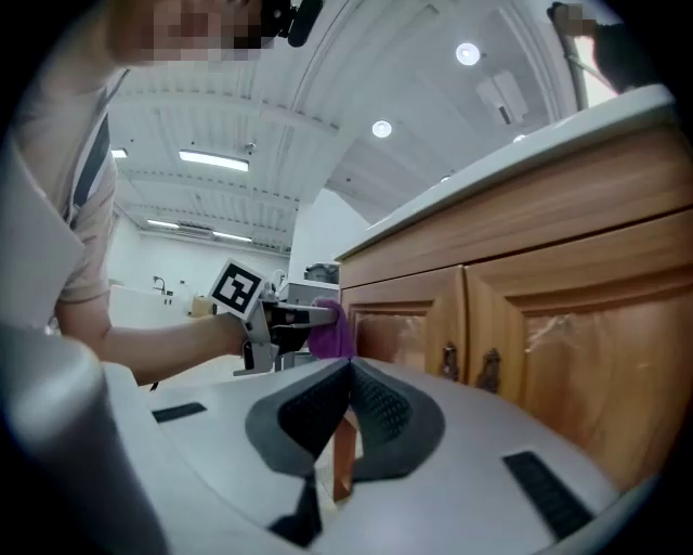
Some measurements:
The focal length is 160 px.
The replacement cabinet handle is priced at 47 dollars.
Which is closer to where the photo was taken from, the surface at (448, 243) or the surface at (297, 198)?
surface at (448, 243)

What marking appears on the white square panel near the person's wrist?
The panel bears a black-and-white square pattern resembling a fiducial marker.

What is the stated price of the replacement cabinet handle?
The stated price is 47 dollars.

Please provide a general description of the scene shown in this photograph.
A wide-angle view shows a bright indoor room with a wooden cabinet on the right and a person on the left whose face is blurred. A hand-held gripper near the person's arm holds a purple cloth against the cabinet. The jaws of another gripper appear in the foreground.

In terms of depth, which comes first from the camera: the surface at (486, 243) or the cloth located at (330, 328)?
surface at (486, 243)

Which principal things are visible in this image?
The image shows a person, a wooden cabinet, a purple cloth, gripper jaws, a black-and-white marker and ceiling lights.

